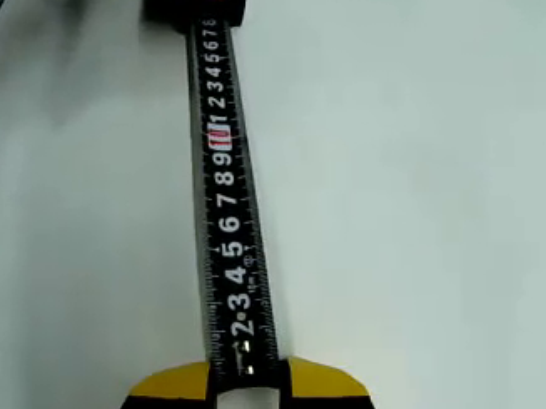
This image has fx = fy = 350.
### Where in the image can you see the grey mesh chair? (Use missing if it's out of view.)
missing

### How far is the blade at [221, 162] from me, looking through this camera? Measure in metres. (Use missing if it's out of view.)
0.138 meters.

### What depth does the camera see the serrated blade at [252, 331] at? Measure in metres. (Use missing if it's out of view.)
missing

